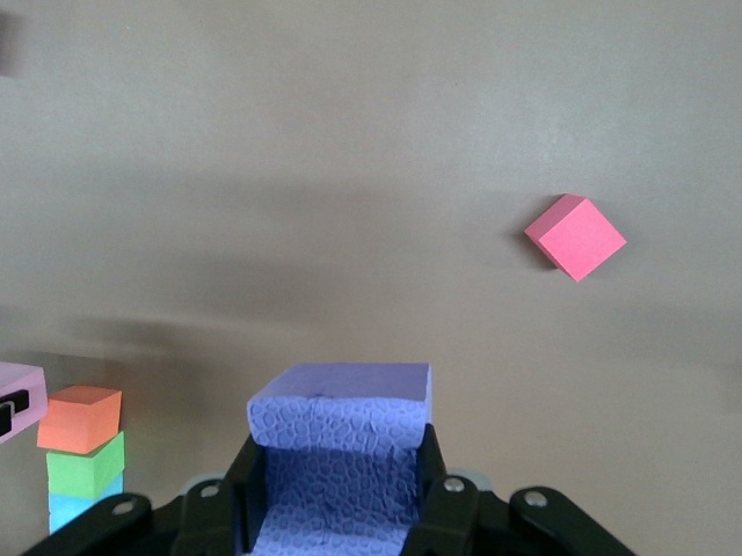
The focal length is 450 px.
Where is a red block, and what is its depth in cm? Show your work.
Position in the image: (81, 419)
Opposite edges: (75, 453), (85, 386)
Size in pixels = √((85 - 75)² + (453 - 386)²) = 68 px
Actual size ≈ 8.2 cm
Depth = focal length · actual size / size in pixels = 450 · 8.2 / 68 = 54.3 cm
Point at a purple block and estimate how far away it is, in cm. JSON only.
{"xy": [342, 405], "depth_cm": 13.6}
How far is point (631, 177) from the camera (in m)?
0.47
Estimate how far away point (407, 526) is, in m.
0.13
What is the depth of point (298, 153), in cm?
48.7
